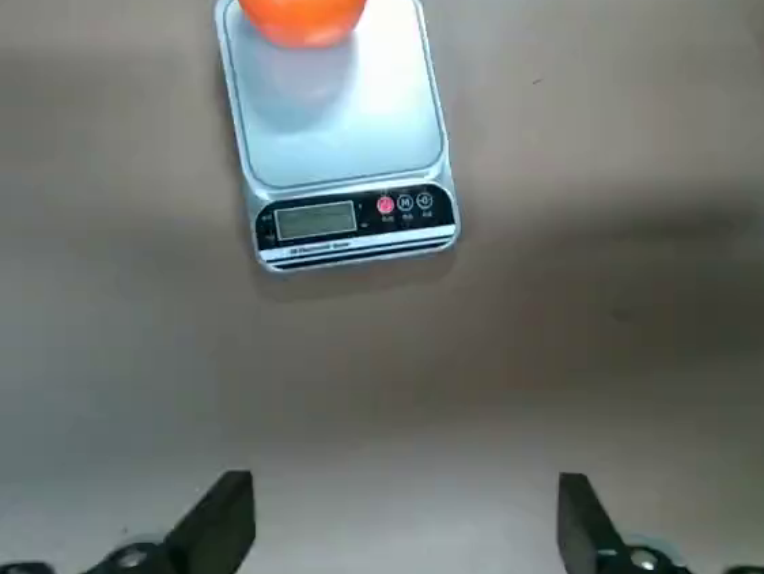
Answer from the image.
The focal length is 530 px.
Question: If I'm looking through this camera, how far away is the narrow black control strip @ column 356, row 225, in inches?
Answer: 14.9

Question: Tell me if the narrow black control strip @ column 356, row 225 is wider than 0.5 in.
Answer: Yes.

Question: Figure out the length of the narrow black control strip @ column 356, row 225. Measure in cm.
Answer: 13.9

